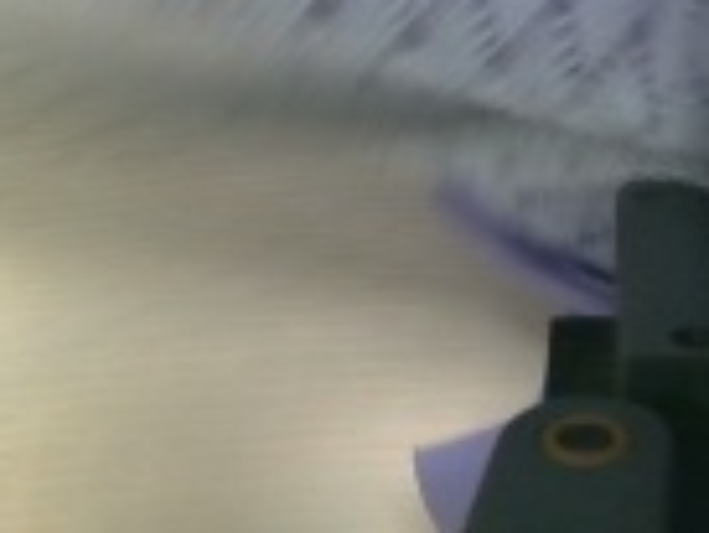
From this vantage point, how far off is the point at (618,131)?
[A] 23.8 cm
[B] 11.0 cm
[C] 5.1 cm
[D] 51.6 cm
[B] 11.0 cm

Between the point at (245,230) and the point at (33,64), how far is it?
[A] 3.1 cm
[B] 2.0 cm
[A] 3.1 cm

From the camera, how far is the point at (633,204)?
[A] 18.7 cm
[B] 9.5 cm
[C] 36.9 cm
[B] 9.5 cm

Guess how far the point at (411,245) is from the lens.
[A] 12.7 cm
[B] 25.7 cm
[A] 12.7 cm

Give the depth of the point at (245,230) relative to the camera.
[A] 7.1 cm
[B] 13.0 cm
[B] 13.0 cm

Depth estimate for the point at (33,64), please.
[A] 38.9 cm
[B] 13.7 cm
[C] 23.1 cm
[B] 13.7 cm

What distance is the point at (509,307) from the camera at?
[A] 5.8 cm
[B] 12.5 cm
[B] 12.5 cm

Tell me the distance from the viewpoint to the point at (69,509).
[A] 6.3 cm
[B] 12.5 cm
[B] 12.5 cm

